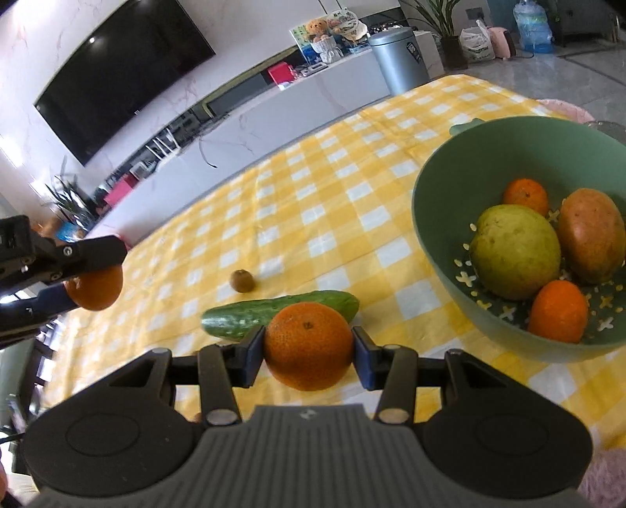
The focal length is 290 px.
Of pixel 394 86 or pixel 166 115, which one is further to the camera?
pixel 166 115

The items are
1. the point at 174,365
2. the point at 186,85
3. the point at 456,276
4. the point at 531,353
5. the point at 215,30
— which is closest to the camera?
the point at 174,365

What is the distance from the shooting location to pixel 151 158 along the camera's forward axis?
1.720 meters

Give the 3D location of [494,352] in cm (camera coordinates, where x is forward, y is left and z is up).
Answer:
(16.1, -12.4, -6.0)

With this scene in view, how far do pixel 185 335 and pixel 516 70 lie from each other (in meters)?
2.045

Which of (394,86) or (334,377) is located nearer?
(334,377)

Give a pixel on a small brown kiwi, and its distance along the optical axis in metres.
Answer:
[243,280], 0.307 metres

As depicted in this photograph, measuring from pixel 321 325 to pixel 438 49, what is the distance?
6.559 feet

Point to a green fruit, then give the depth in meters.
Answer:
(515,250), 0.143 meters

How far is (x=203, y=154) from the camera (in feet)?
5.126

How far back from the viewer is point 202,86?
1495 millimetres

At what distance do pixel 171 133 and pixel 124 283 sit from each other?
1.516 m

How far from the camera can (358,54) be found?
1.319m

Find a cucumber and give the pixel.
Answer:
(243, 319)

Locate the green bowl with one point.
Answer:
(442, 250)

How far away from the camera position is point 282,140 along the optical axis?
5.250ft

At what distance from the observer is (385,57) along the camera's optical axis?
3.874 feet

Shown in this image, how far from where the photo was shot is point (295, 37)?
1.374 m

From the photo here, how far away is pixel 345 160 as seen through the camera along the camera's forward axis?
0.397m

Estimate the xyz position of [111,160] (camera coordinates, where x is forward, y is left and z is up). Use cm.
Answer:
(165.9, 141.9, 73.2)

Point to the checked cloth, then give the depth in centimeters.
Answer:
[313,219], 34.3 centimeters

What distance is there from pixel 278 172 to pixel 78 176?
2138 millimetres
